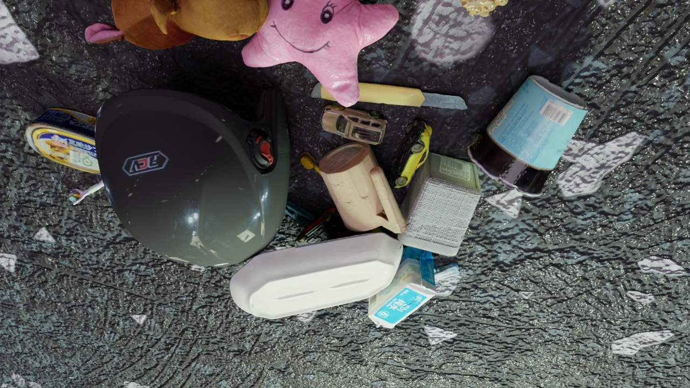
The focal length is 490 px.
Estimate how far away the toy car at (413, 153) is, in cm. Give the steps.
Endpoints: (423, 120), (395, 188)
Actual size ≈ 10.3 cm
Size in the image = √((423 - 395)² + (188 - 120)²) = 74 px
Distance = focal length × actual size / size in the image = 490 × 10.3 / 74 = 68.2 cm
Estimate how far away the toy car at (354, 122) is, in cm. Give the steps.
Endpoints: (321, 116), (385, 131)
Actual size ≈ 9.0 cm
Size in the image = √((385 - 321)² + (131 - 116)²) = 66 px
Distance = focal length × actual size / size in the image = 490 × 9.0 / 66 = 66.8 cm
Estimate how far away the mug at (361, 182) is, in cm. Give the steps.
Endpoints: (353, 141), (396, 233)
Actual size ≈ 14.2 cm
Size in the image = √((396 - 353)² + (233 - 141)²) = 102 px
Distance = focal length × actual size / size in the image = 490 × 14.2 / 102 = 68.2 cm
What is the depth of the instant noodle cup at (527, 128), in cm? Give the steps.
Endpoints: (553, 83), (498, 181)
Actual size ≈ 13.9 cm
Size in the image = √((553 - 498)² + (181 - 83)²) = 112 px
Distance = focal length × actual size / size in the image = 490 × 13.9 / 112 = 60.8 cm
